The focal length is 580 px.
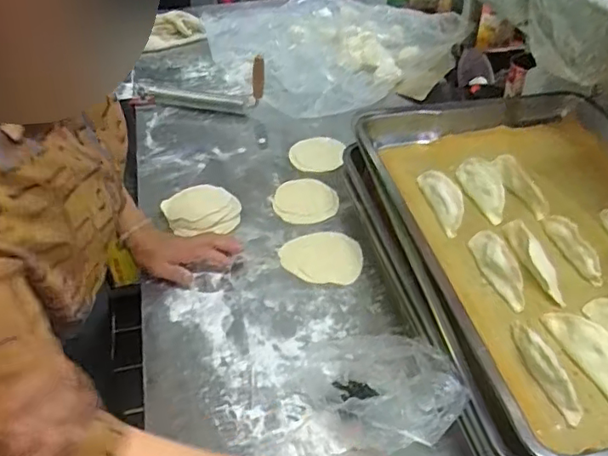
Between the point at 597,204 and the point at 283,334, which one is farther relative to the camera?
the point at 597,204

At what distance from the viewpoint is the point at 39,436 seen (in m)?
0.406

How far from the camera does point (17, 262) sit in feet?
1.451

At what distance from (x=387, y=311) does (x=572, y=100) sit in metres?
0.478

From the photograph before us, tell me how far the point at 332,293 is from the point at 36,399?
45.5cm

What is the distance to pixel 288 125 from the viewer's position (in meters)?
1.135

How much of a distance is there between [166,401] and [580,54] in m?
0.726

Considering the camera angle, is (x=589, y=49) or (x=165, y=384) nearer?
(x=165, y=384)

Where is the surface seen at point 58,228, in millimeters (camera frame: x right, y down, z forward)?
(-216, 0, 515)

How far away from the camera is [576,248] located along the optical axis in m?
0.703

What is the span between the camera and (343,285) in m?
0.818

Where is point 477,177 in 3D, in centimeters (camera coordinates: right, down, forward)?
(24.2, -7.1, 81.7)

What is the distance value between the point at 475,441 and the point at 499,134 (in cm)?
51.0

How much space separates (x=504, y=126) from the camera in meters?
0.913

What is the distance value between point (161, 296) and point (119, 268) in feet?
2.496

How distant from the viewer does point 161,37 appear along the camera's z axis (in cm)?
146.7

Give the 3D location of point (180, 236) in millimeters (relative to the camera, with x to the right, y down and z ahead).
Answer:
(-185, 13, 877)

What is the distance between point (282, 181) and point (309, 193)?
6.5cm

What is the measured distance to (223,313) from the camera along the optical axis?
30.83 inches

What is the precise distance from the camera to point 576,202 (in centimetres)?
83.0

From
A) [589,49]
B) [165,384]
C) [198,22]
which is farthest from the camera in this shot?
[198,22]

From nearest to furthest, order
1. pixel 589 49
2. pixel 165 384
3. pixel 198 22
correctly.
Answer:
pixel 165 384 < pixel 589 49 < pixel 198 22

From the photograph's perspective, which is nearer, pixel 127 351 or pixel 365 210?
pixel 365 210
